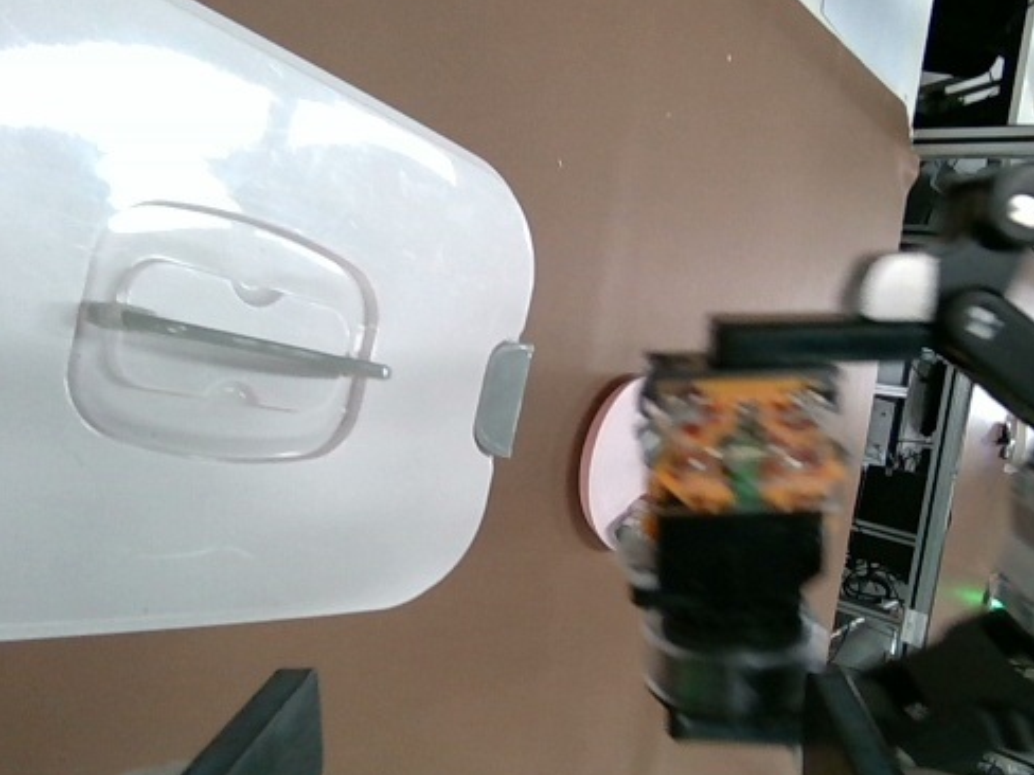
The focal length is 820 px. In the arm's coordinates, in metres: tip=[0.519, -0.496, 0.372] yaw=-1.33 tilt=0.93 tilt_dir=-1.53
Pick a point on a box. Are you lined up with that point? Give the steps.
Box: pixel (185, 464)
Spot straight below the gripper: (96, 495)
Gap right in the picture ≈ 0.033 m
Gap up in the picture ≈ 0.003 m
Picture right, in the arm's axes = (cos(yaw), sin(yaw)) = (cos(-1.33), sin(-1.33)) = (0.238, -0.971)
Picture up, in the arm's axes = (-sin(yaw), cos(yaw)) = (0.971, 0.238)
Move = gap right × picture right + gap up × picture up = 0.033 × (0.238, -0.971) + 0.003 × (0.971, 0.238) = (0.011, -0.031) m
Target = tip + move = (0.519, -0.496) + (0.011, -0.031) = (0.530, -0.527) m
Length of the move = √(0.011² + (-0.031)²) = 0.033 m
Lined up (within 0.02 m)? 0.033 ≥ 0.02, so no
